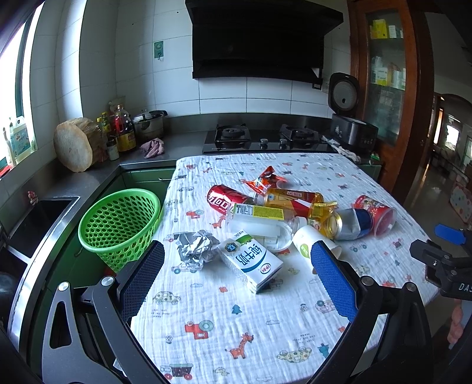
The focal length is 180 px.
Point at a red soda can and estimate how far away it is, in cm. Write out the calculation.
Position in the image: (223, 199)
Endpoints: (223, 214), (235, 189)
Size in the image = sqrt((235 - 223)**2 + (214 - 189)**2) = 28 px
Real size ~ 6.4 cm
Distance = focal length * real size / size in the image = 180 * 6.4 / 28 = 41.1 cm
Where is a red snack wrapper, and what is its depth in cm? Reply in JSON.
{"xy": [265, 179], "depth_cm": 53.0}
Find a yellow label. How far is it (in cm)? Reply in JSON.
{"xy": [260, 213], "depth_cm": 34.4}
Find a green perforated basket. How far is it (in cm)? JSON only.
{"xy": [119, 221], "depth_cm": 53.6}
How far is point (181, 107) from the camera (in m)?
1.140
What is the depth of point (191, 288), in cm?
27.9
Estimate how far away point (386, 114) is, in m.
0.889
